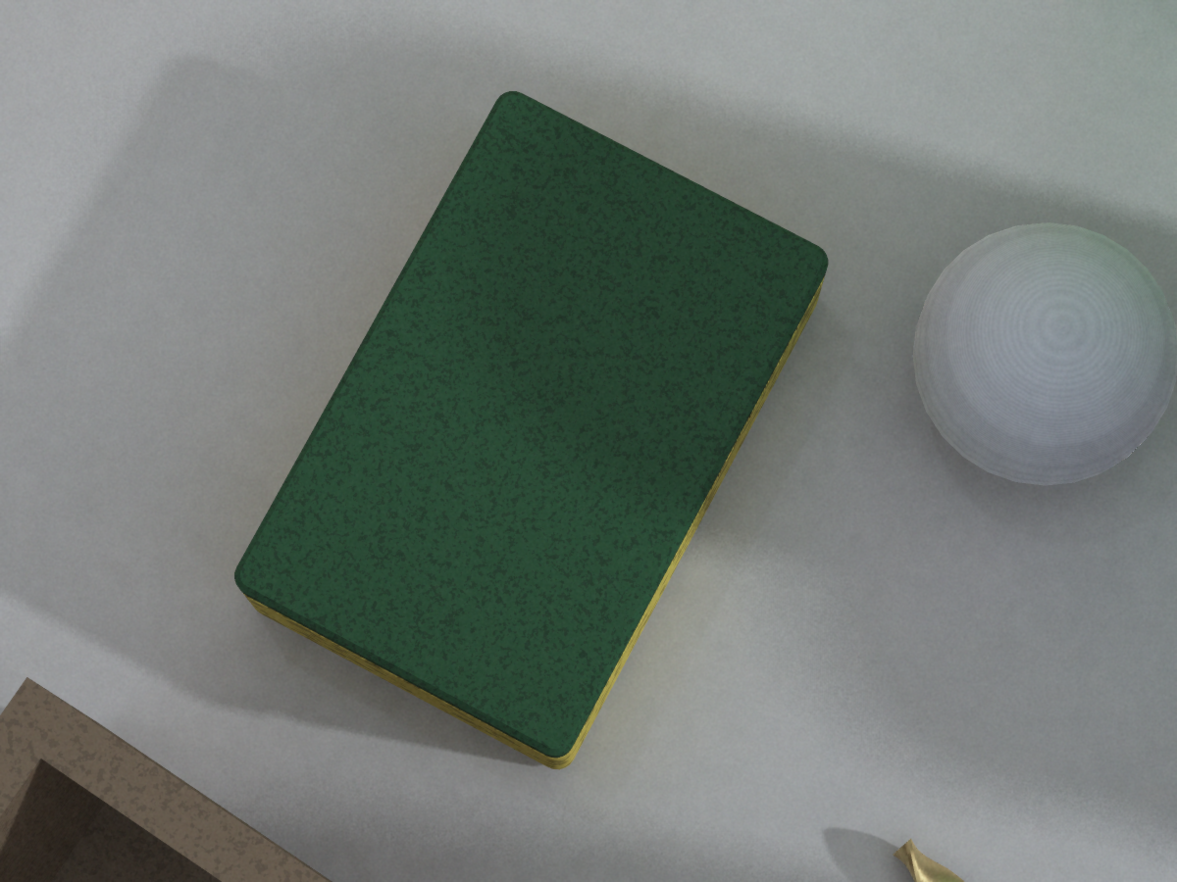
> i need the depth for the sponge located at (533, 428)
548 mm.
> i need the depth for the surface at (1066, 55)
589 mm.
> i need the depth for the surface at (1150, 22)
590 mm.
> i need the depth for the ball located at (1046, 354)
537 mm.
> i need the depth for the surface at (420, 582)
543 mm.
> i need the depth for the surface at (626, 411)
548 mm.
